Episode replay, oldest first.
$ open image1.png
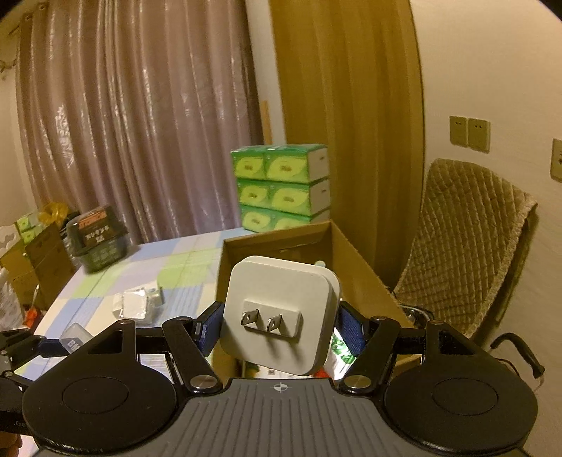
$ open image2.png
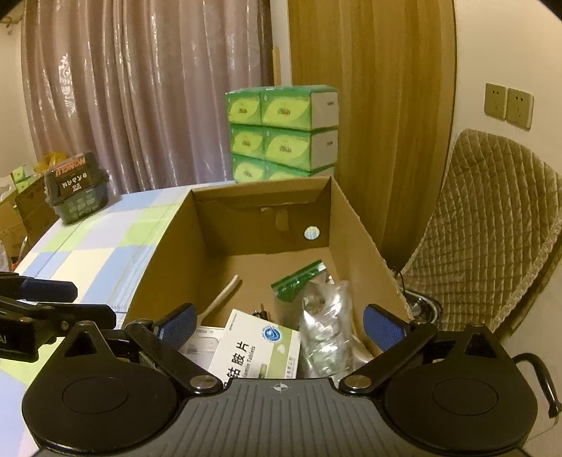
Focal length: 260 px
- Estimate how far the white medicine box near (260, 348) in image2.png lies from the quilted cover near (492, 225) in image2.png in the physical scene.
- 58.0 cm
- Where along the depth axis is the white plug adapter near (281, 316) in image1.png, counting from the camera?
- 11.4 cm
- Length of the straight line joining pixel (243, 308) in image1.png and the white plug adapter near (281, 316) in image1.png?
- 2.0 cm
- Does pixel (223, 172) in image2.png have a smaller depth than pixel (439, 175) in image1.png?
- No
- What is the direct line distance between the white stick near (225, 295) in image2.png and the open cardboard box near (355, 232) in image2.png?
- 19.5 cm
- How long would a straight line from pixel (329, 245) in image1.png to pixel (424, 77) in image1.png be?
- 71.7 cm
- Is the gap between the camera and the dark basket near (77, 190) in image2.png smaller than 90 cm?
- Yes
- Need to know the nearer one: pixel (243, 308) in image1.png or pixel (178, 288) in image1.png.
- Pixel (243, 308) in image1.png
